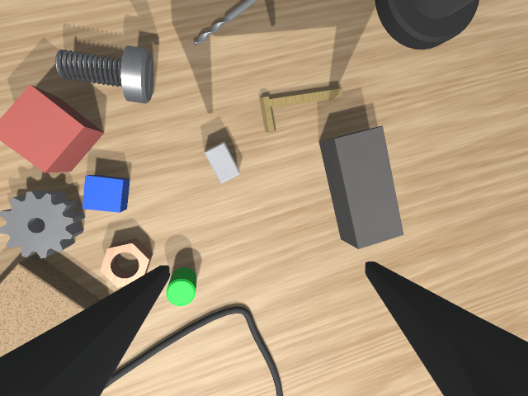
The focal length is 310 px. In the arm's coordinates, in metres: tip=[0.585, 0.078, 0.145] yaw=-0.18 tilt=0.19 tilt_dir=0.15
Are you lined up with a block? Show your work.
Block: pixel (222, 162)
Going straight down, the gripper lands at: (238, 217)
Error right in the picture ≈ -0.013 m
Error up in the picture ≈ 0.047 m
Picture right, in the arm's axes = (cos(yaw), sin(yaw)) = (cos(-0.18), sin(-0.18)) = (0.984, -0.179)
Picture up, in the arm's axes = (-sin(yaw), cos(yaw)) = (0.179, 0.984)
Move = error right × picture right + error up × picture up = -0.013 × (0.984, -0.179) + 0.047 × (0.179, 0.984) = (-0.004, 0.049) m
Goal = tip + move = (0.585, 0.078) + (-0.004, 0.049) = (0.581, 0.127) m
Length of the move = √((-0.004)² + 0.049²) = 0.049 m
Lined up (within 0.02 m)? 0.049 ≥ 0.02, so no
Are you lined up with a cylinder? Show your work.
Cylinder: pixel (181, 286)
Going straight down, the gripper lands at: (238, 217)
Error right in the picture ≈ -0.047 m
Error up in the picture ≈ -0.046 m
Picture right, in the arm's axes = (cos(yaw), sin(yaw)) = (cos(-0.18), sin(-0.18)) = (0.984, -0.179)
Picture up, in the arm's axes = (-sin(yaw), cos(yaw)) = (0.179, 0.984)
Move = error right × picture right + error up × picture up = -0.047 × (0.984, -0.179) + (-0.046) × (0.179, 0.984) = (-0.054, -0.037) m
Goal = tip + move = (0.585, 0.078) + (-0.054, -0.037) = (0.531, 0.041) m
Length of the move = √((-0.054)² + (-0.037)²) = 0.065 m
Lined up (within 0.02 m)? 0.065 ≥ 0.02, so no
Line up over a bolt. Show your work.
Bolt: pixel (110, 71)
Going straight down, the gripper lands at: (238, 217)
Error right in the picture ≈ -0.088 m
Error up in the picture ≈ 0.112 m
Picture right, in the arm's axes = (cos(yaw), sin(yaw)) = (cos(-0.18), sin(-0.18)) = (0.984, -0.179)
Picture up, in the arm's axes = (-sin(yaw), cos(yaw)) = (0.179, 0.984)
Move = error right × picture right + error up × picture up = -0.088 × (0.984, -0.179) + 0.112 × (0.179, 0.984) = (-0.067, 0.126) m
Goal = tip + move = (0.585, 0.078) + (-0.067, 0.126) = (0.518, 0.204) m
Length of the move = √((-0.067)² + 0.126²) = 0.143 m
Already lined up (within 0.02 m)? 0.143 ≥ 0.02, so no
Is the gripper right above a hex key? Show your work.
Hex key: pixel (294, 100)
Going straight down, the gripper lands at: (238, 217)
Error right in the picture ≈ 0.049 m
Error up in the picture ≈ 0.098 m
Picture right, in the arm's axes = (cos(yaw), sin(yaw)) = (cos(-0.18), sin(-0.18)) = (0.984, -0.179)
Picture up, in the arm's axes = (-sin(yaw), cos(yaw)) = (0.179, 0.984)
Move = error right × picture right + error up × picture up = 0.049 × (0.984, -0.179) + 0.098 × (0.179, 0.984) = (0.066, 0.088) m
Goal = tip + move = (0.585, 0.078) + (0.066, 0.088) = (0.651, 0.166) m
Length of the move = √(0.066² + 0.088²) = 0.110 m
Lined up (within 0.02 m)? 0.110 ≥ 0.02, so no
